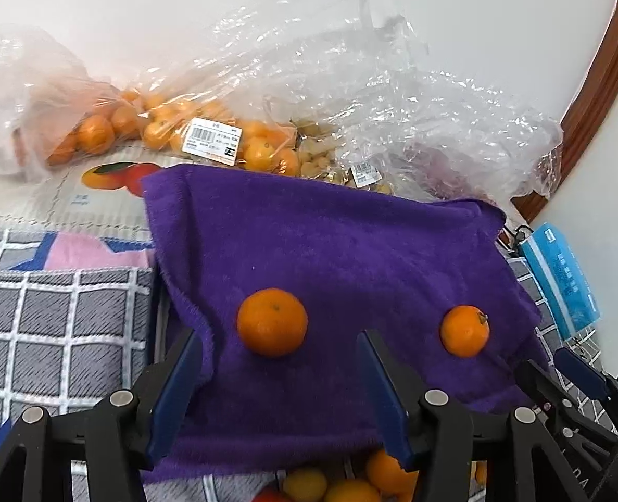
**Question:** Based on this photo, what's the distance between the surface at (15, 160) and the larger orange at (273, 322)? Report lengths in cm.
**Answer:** about 24.9 centimetres

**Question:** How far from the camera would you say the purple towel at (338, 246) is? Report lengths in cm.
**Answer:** about 27.6 centimetres

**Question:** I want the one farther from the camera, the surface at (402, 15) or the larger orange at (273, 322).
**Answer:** the surface at (402, 15)

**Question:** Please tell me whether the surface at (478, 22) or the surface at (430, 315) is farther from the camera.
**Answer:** the surface at (478, 22)

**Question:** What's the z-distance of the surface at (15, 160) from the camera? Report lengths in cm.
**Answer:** about 17.3 centimetres

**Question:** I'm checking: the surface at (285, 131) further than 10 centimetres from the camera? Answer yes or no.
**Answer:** yes

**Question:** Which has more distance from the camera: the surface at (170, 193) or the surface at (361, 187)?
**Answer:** the surface at (361, 187)

